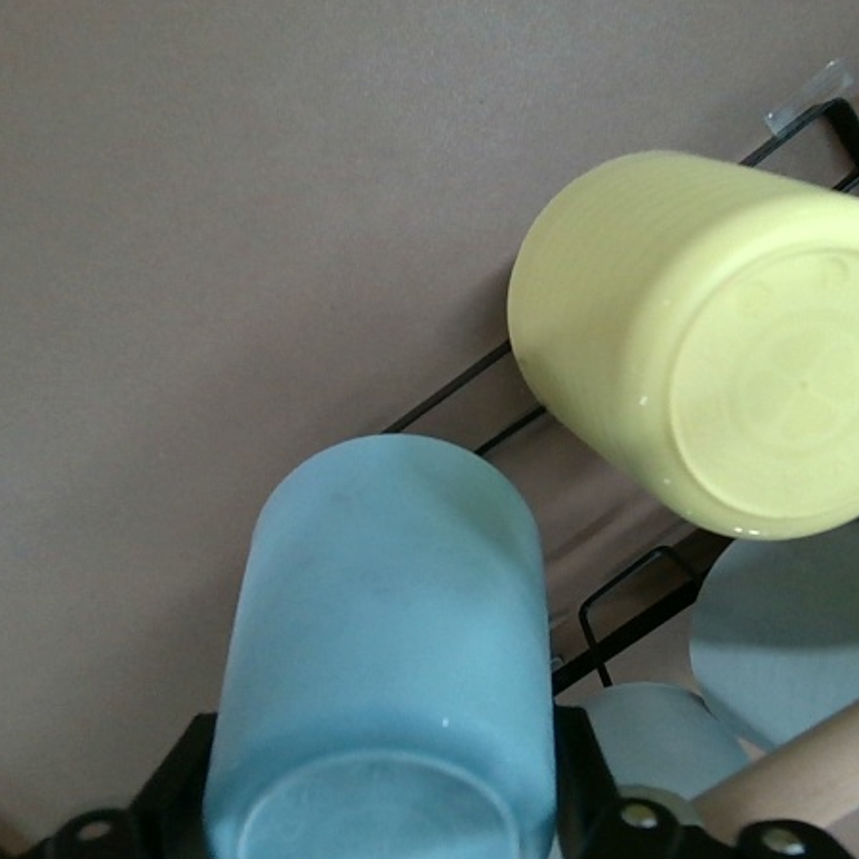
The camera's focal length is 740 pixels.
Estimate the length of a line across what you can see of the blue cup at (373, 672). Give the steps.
True size ~ 6.0 cm
Edge pixels: (226, 672), (550, 672)
Size in pixels = 550 - 226 = 324 px
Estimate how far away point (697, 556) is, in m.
0.30
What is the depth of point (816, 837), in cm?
10.2
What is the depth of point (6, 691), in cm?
31.2
